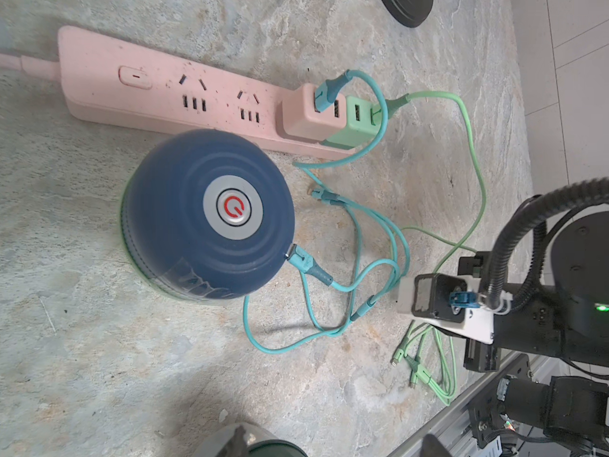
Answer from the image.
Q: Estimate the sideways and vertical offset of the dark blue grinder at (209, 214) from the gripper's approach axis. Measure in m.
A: Move the gripper 0.057 m to the left and 0.042 m up.
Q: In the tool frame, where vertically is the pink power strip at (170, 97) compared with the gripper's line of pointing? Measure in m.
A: 0.087 m up relative to the gripper axis.
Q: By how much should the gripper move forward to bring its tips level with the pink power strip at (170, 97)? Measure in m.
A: The pink power strip at (170, 97): 0.178 m.
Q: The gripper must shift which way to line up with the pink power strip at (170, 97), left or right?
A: Pretty sure it's left.
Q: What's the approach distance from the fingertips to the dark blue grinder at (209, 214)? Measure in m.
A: I'd say 0.076 m.
